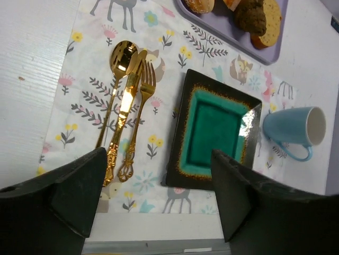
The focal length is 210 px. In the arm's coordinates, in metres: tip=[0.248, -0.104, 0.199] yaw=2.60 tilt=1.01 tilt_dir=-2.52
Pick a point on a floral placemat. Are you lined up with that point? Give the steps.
Floral placemat: pixel (164, 80)
Spot straight below the gripper: (95, 141)
Offset right in the picture ~ 0.116 m
Offset up in the picture ~ 0.105 m
Picture right, in the arm's axes = (cos(yaw), sin(yaw)) = (cos(2.60), sin(2.60)) = (-0.857, 0.516)
Picture up, in the arm's axes = (-sin(yaw), cos(yaw)) = (-0.516, -0.857)
Move = offset right * picture right + offset up * picture up = 0.116 * (-0.857, 0.516) + 0.105 * (-0.516, -0.857) = (-0.154, -0.030) m
Target = tip + move = (0.248, -0.104) + (-0.154, -0.030) = (0.094, -0.134) m
Distance to move = sqrt((-0.154)**2 + (-0.030)**2) = 0.157 m
Lined up (within 0.02 m)? 0.157 >= 0.02, so no
